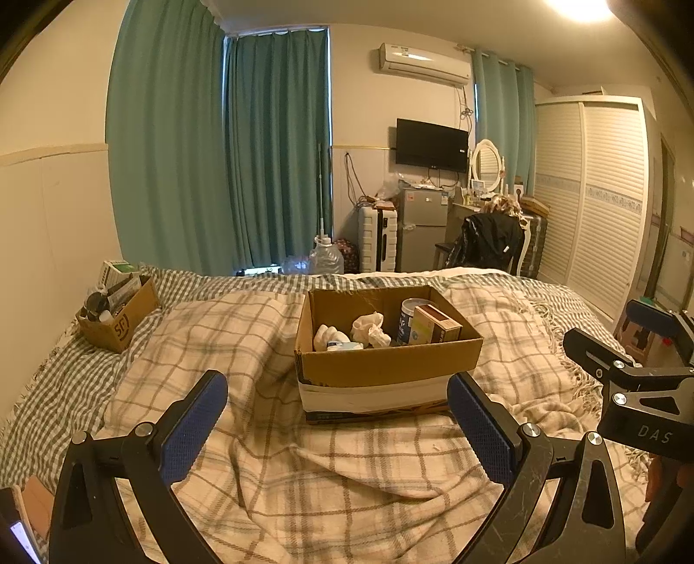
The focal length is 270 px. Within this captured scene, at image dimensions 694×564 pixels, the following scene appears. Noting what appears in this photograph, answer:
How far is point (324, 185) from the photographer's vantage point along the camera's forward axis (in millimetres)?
2270

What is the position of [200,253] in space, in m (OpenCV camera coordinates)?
(-0.905, -0.292, 1.603)

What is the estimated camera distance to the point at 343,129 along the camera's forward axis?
6.688 ft

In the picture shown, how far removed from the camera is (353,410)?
292 mm

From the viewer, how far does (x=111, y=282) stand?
0.487 metres

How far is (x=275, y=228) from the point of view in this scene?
7.898 feet

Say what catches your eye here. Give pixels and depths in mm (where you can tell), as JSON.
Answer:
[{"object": "blue-and-white tin can", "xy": [407, 318], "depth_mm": 403}, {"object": "green gingham bedspread", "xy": [56, 390]}, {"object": "cream plaid blanket", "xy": [347, 477], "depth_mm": 234}, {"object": "white taped band", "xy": [381, 396]}, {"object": "small brown carton", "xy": [436, 330], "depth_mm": 322}]

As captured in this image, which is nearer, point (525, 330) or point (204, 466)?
point (204, 466)

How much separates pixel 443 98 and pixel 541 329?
2.504 meters

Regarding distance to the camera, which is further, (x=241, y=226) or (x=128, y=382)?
(x=241, y=226)

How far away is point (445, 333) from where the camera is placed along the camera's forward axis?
12.09 inches

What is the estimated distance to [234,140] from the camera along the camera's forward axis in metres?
1.941

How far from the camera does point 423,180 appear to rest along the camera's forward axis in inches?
87.86

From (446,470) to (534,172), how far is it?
3247 mm

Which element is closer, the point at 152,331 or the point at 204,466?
the point at 204,466

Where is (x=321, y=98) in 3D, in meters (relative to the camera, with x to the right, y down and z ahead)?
(-0.137, -1.767, 1.902)

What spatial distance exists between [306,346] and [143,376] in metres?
0.272

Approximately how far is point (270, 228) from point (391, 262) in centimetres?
116.4
